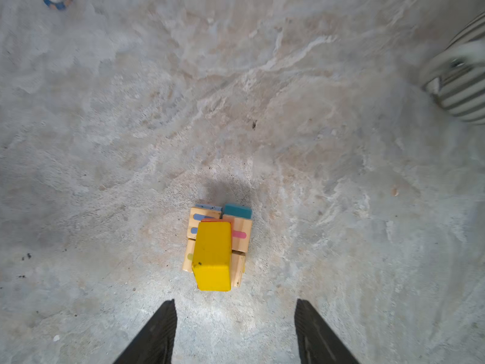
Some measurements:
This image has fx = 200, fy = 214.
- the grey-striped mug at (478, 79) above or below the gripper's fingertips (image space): Above.
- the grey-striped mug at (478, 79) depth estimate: 7 inches.
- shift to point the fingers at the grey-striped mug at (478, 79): Right: 8 inches, up: 4 inches.
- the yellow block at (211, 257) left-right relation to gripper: Left.
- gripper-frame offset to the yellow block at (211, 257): Left: 1 inch, down: 1 inch, forward: 3 inches.
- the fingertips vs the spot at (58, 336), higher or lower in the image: Higher.
